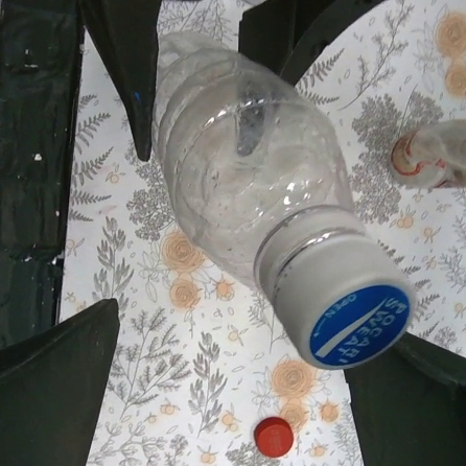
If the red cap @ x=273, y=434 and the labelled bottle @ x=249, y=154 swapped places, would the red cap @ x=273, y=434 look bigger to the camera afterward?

yes

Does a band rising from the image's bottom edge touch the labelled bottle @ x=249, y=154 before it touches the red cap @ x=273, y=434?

no

